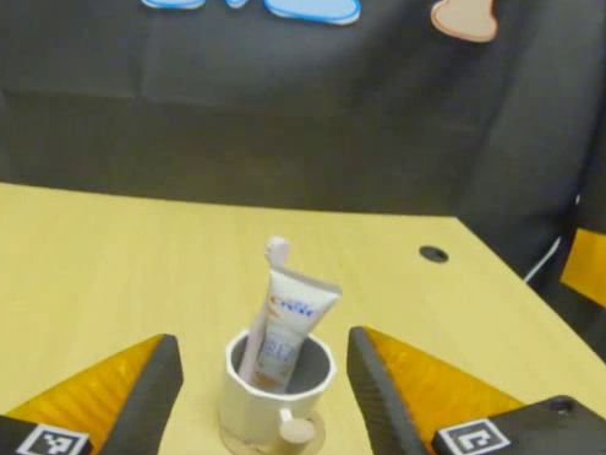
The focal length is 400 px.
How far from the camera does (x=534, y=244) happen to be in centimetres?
81.4

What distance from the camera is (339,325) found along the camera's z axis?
487 millimetres

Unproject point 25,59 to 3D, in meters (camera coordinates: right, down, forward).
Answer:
(-0.475, -0.312, 0.487)

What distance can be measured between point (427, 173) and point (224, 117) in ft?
1.34

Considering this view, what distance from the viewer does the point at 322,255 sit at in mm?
625

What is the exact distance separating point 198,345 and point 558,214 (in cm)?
79.8

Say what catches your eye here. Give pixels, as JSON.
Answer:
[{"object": "round pale coaster", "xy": [274, 451]}, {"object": "white toothpaste tube", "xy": [290, 325]}, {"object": "pale toothbrush", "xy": [274, 255]}, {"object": "white ceramic cup", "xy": [274, 401]}]

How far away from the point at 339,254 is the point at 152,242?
0.30 meters

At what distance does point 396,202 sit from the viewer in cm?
76.9

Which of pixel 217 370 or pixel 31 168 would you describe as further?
pixel 31 168

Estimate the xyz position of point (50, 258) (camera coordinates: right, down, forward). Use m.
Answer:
(-0.348, 0.061, 0.465)

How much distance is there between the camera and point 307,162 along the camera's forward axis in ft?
2.25

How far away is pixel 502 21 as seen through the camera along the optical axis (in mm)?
525

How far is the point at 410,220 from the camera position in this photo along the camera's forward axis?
797mm

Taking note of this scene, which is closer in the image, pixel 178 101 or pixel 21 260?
pixel 21 260

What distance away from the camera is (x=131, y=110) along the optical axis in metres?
0.58

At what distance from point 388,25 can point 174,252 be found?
0.54 m

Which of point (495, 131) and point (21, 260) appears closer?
point (21, 260)
